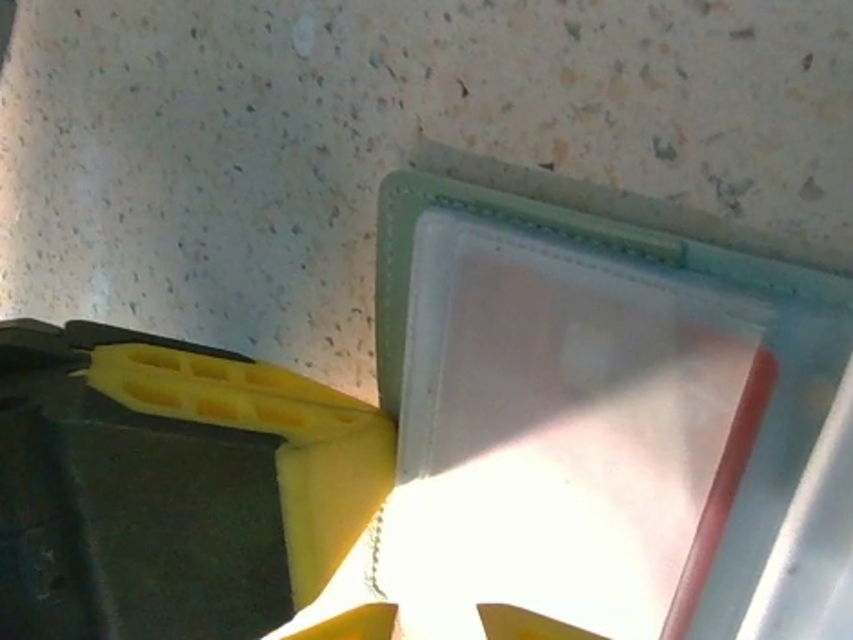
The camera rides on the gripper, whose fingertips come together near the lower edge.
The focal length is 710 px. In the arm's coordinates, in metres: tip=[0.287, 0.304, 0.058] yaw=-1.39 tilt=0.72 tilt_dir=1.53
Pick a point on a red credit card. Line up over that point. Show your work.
Red credit card: pixel (728, 486)
Where the gripper would land: (585, 521)
Offset right in the picture ≈ 0.022 m
Offset up in the picture ≈ 0.014 m
Picture right, in the arm's axes = (cos(yaw), sin(yaw)) = (cos(-1.39), sin(-1.39)) = (0.180, -0.984)
Picture up, in the arm's axes = (-sin(yaw), cos(yaw)) = (0.984, 0.180)
Move = offset right · picture right + offset up · picture up = 0.022 · (0.180, -0.984) + 0.014 · (0.984, 0.180) = (0.018, -0.019) m
Goal = tip + move = (0.287, 0.304) + (0.018, -0.019) = (0.305, 0.285) m
Distance to move = √(0.018² + (-0.019)²) = 0.026 m
Lined up already (within 0.02 m)? 0.026 ≥ 0.02, so no
